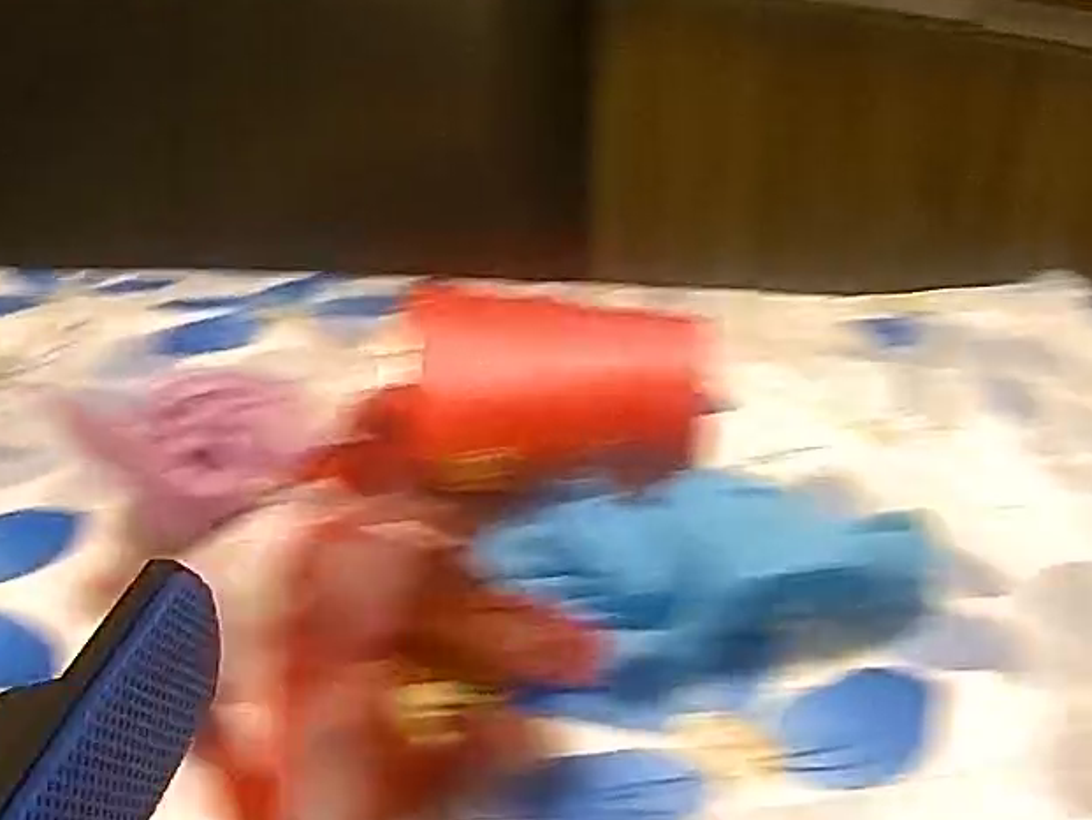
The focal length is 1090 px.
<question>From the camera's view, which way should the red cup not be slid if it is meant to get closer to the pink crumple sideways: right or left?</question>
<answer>right</answer>
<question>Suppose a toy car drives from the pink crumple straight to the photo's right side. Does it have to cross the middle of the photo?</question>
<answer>yes</answer>
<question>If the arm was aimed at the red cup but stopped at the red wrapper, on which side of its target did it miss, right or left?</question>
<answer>left</answer>
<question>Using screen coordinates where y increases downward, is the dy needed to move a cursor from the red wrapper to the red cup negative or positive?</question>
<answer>negative</answer>
